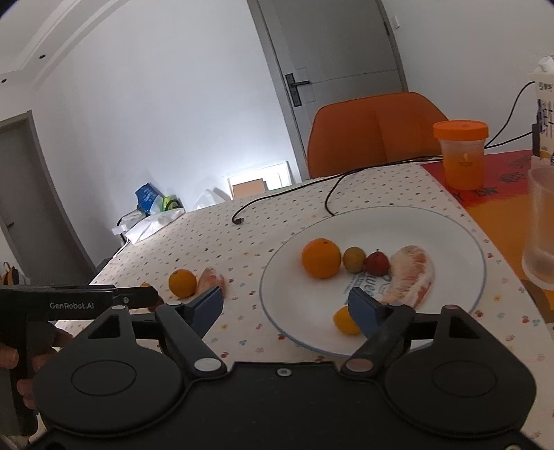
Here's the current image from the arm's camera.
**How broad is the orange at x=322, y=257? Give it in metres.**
Close to 0.041 meters.

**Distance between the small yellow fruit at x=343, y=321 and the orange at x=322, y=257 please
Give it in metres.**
~0.080 meters

